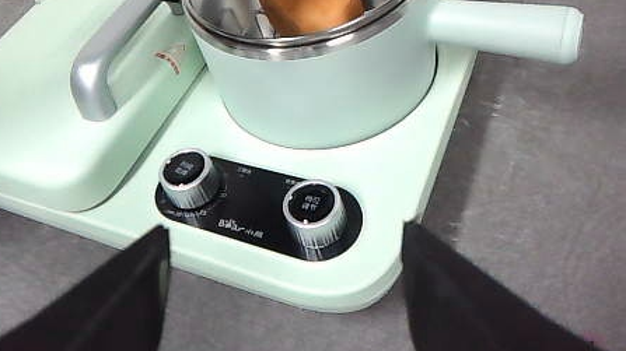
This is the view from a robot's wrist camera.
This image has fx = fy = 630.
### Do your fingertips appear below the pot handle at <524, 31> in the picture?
Yes.

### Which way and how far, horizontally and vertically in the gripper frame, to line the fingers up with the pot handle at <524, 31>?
You'd move 0.132 m right and 0.022 m down.

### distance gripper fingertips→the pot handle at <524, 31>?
Estimated at 0.267 m.

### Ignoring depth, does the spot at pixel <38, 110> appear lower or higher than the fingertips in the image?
The spot at pixel <38, 110> is higher in the image.

